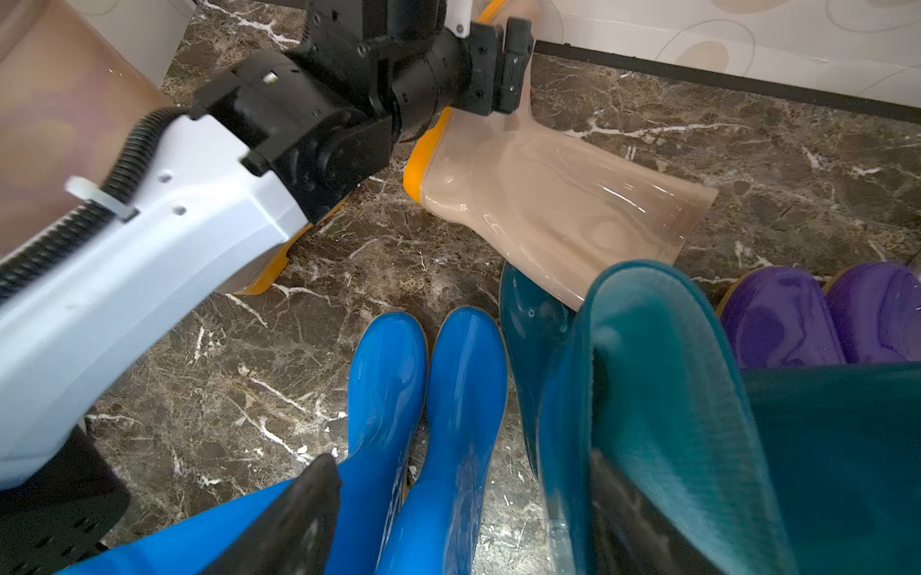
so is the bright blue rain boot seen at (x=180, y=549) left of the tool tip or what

yes

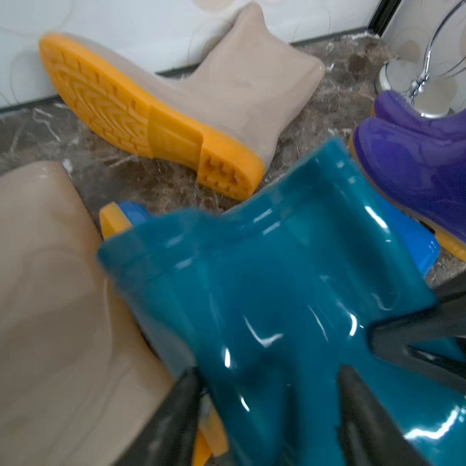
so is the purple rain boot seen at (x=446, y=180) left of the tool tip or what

no

